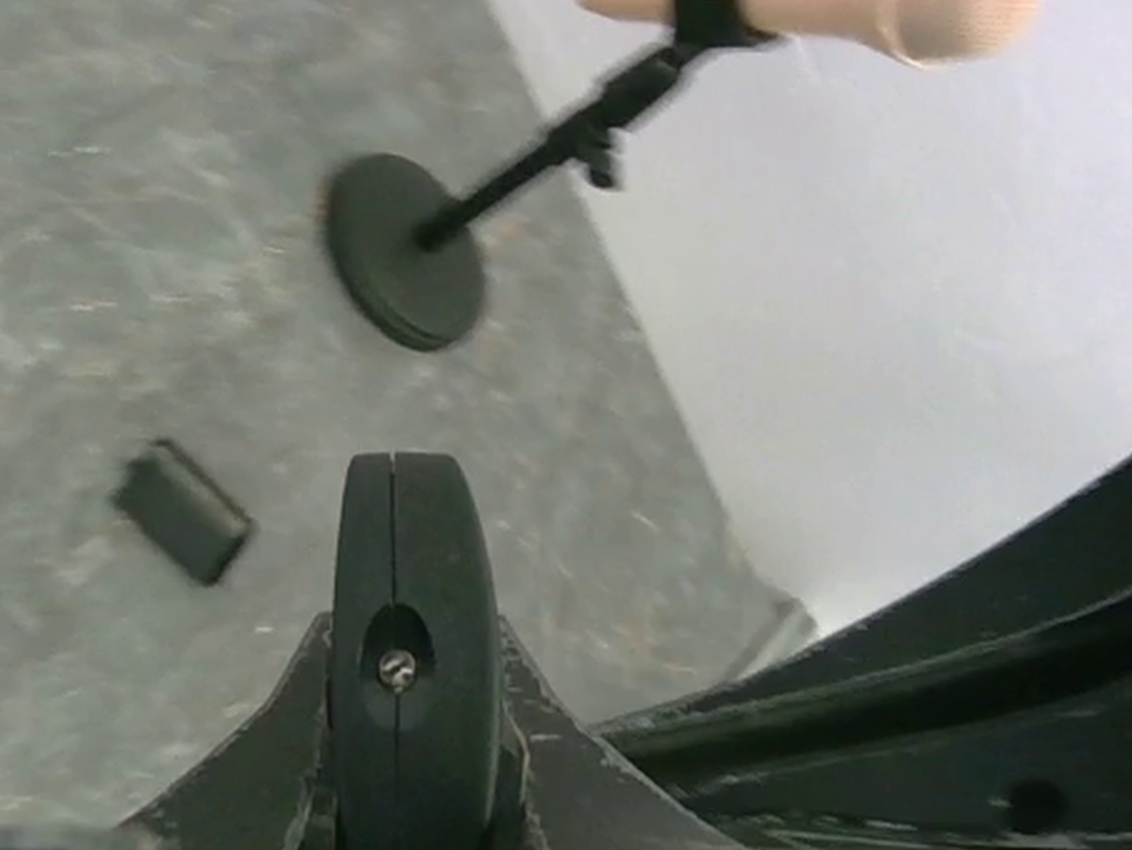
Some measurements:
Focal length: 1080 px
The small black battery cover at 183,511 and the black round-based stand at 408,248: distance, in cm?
roughly 21.8 centimeters

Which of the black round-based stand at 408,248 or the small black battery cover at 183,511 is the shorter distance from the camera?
the small black battery cover

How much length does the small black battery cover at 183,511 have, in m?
roughly 0.060 meters

